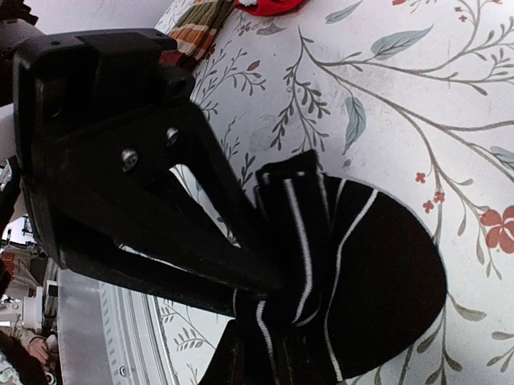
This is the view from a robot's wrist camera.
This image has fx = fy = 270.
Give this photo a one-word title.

Grasp

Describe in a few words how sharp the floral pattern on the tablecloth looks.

Fairly sharp and clear

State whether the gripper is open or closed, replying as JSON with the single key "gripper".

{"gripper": "closed"}

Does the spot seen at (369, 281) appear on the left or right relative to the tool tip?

right

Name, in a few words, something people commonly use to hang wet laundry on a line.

Clothes pegs

